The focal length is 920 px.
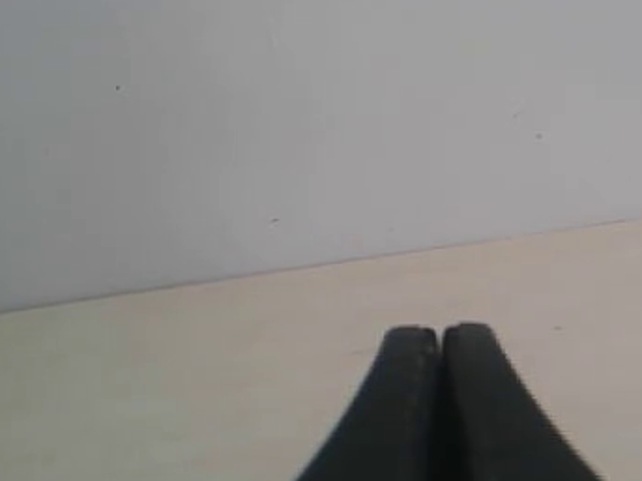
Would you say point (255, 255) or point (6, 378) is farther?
point (255, 255)

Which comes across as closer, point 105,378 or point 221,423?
point 221,423

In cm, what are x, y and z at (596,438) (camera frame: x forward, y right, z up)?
(45.1, 13.4, -9.6)

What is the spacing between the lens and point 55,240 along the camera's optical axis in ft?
2.29

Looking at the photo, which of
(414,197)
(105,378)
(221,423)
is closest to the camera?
(221,423)

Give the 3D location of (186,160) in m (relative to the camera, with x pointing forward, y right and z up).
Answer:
(0.677, -0.096, 0.058)

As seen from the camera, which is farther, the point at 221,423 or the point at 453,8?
the point at 453,8

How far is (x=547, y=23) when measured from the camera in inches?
24.94

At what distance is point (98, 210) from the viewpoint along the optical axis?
691mm

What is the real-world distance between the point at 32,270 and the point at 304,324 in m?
0.22

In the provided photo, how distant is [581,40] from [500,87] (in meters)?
0.07

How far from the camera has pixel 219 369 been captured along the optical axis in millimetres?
588

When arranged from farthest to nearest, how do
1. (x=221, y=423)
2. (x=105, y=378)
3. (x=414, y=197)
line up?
(x=414, y=197)
(x=105, y=378)
(x=221, y=423)

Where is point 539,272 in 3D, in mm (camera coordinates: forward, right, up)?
(634, 151, -23)

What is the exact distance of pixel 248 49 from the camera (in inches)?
25.46

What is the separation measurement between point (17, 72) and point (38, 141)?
50mm

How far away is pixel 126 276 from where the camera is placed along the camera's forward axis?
0.71 m

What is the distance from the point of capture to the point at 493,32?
0.64 m

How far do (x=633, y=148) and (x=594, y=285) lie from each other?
12.7 cm

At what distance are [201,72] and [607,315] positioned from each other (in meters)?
0.32

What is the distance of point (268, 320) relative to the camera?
25.15 inches

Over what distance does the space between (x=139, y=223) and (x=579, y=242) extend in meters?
0.32

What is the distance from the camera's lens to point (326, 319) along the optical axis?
62.7 centimetres
